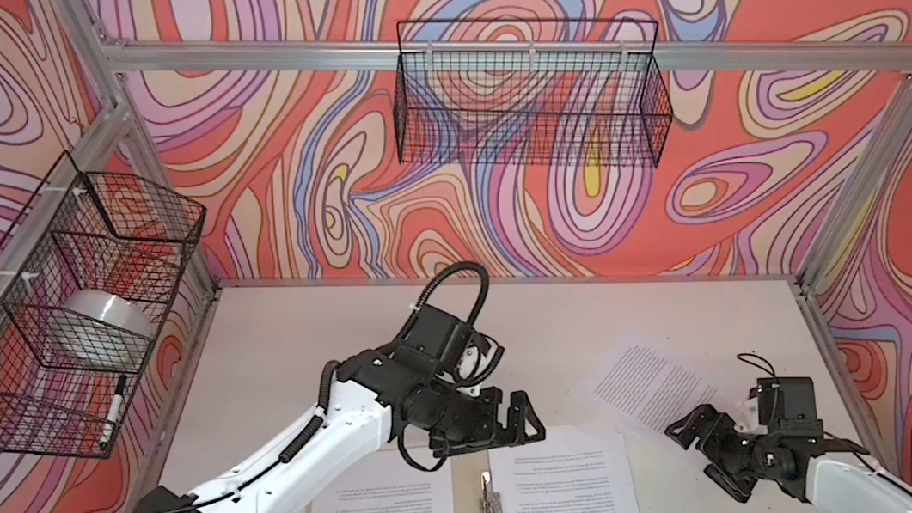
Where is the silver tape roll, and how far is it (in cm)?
(97, 328), 71.1 cm
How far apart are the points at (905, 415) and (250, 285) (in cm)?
119.3
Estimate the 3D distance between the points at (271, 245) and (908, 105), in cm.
110.7
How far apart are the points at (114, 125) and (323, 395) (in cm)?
65.9
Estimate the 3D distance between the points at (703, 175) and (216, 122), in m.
0.83
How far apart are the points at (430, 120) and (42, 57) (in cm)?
52.9
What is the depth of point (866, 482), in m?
0.58
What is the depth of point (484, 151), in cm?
108.0
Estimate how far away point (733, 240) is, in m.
1.22
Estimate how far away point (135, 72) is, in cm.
93.8
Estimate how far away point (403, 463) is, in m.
0.67
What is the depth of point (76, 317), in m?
0.70
